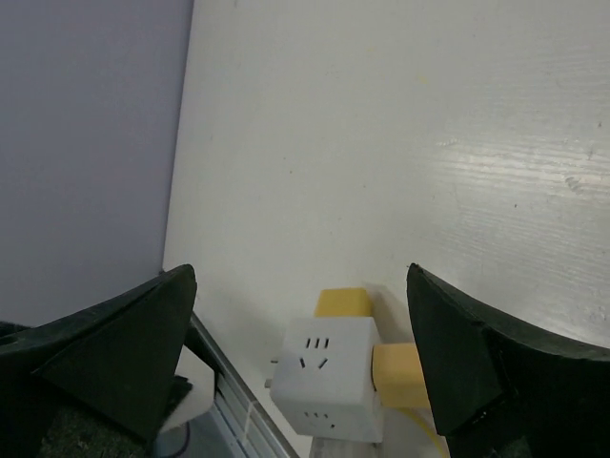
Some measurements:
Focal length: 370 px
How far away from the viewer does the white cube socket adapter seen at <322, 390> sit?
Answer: About 21.3 centimeters.
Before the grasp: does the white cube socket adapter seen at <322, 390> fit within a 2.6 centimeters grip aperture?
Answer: No.
